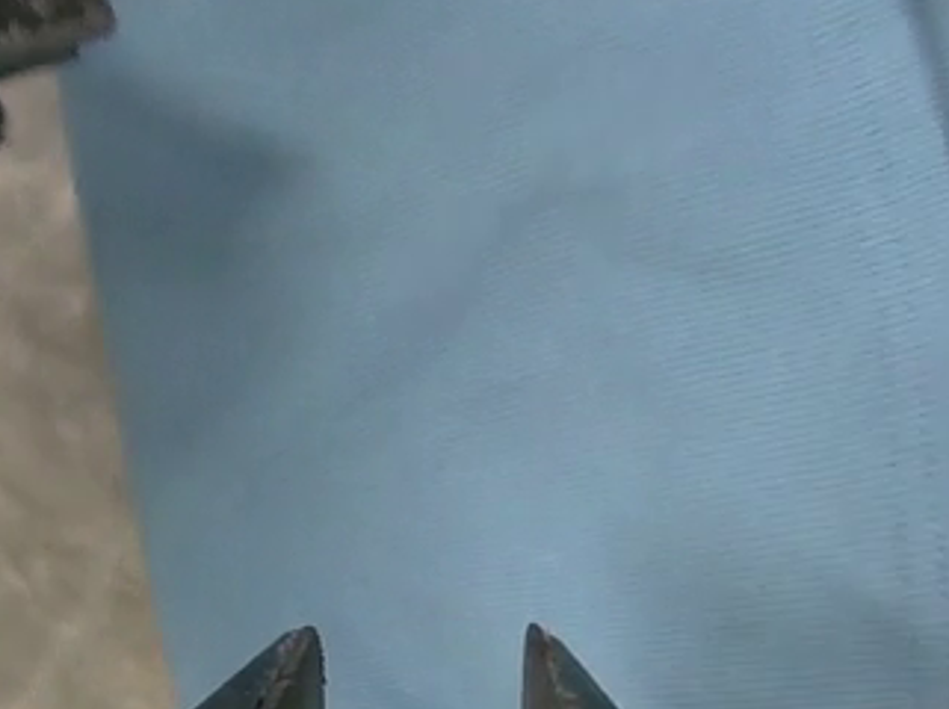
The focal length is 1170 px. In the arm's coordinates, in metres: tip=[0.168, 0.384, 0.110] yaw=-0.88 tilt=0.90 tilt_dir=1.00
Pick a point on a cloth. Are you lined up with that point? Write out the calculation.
Cloth: at (779, 258)
Spot straight below the gripper: (604, 596)
Offset right in the image ~ 0.036 m
Offset up in the image ~ 0.065 m
Image right, in the arm's axes = (cos(yaw), sin(yaw)) = (cos(-0.88), sin(-0.88)) = (0.637, -0.771)
Image up, in the arm's axes = (-sin(yaw), cos(yaw)) = (0.771, 0.637)
Move = offset right * image right + offset up * image up = 0.036 * (0.637, -0.771) + 0.065 * (0.771, 0.637) = (0.073, 0.014) m
Goal = tip + move = (0.168, 0.384) + (0.073, 0.014) = (0.241, 0.398) m
Distance to move = sqrt(0.073**2 + 0.014**2) = 0.074 m
Lined up (within 0.02 m)? 0.074 >= 0.02, so no
